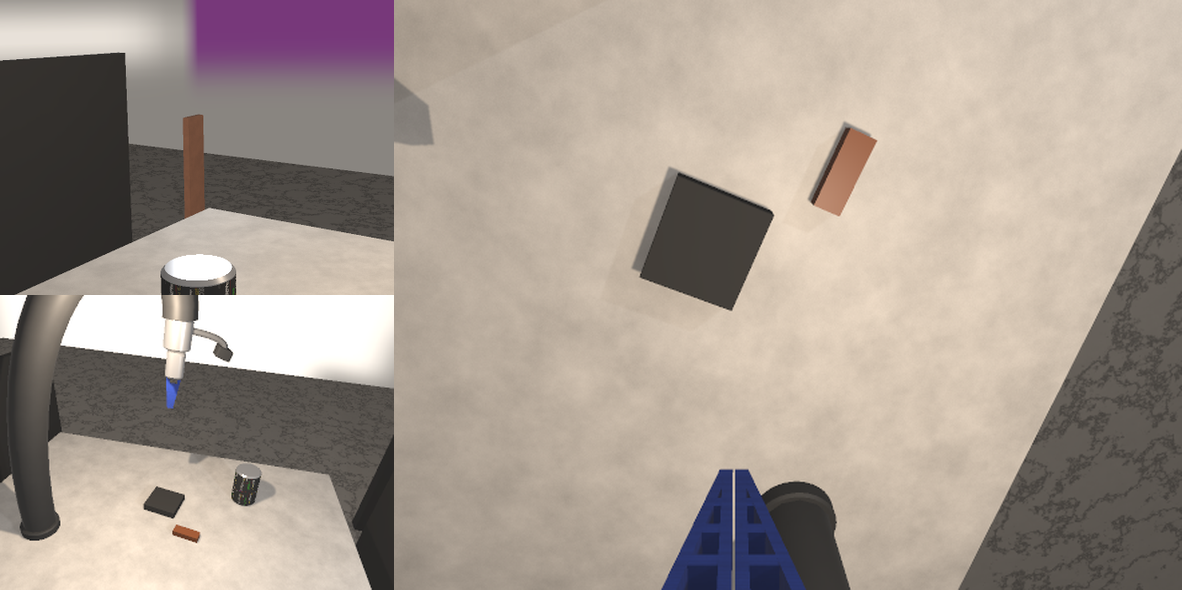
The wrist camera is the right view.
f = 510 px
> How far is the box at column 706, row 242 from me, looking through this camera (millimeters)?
It's roughly 416 mm from the lens.
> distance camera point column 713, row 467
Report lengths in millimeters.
Its depth is about 523 mm.
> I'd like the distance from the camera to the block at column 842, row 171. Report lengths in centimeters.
The depth is 42.0 cm.
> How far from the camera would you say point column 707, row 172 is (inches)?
16.4 in from the camera.
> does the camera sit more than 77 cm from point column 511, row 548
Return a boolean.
False
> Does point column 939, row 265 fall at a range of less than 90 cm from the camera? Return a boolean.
True
